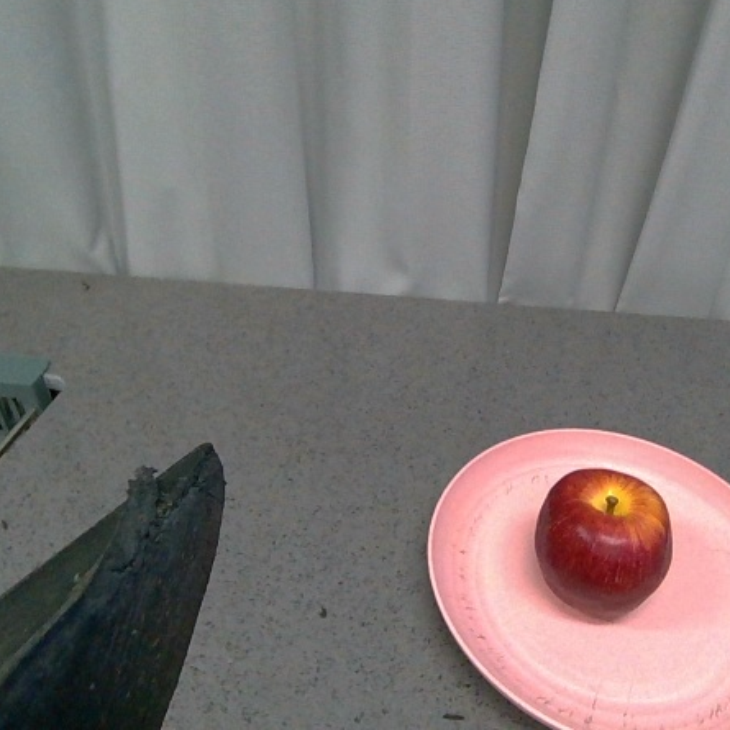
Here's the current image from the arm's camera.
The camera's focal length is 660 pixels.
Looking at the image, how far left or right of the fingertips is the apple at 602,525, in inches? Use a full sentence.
Measured left/right from the fingertips, the apple at 602,525 sits 3.4 in to the right.
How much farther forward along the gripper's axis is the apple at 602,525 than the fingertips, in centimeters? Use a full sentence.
The remaining forward travel before the fingers are even with the apple at 602,525 is 18.1 cm.
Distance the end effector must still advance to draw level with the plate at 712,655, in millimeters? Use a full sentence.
Along the gripper's pointing direction, the plate at 712,655 lies ahead of the fingertips by 153 mm.
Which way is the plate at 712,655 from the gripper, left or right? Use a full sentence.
To line up with the plate at 712,655, the gripper must shift right.
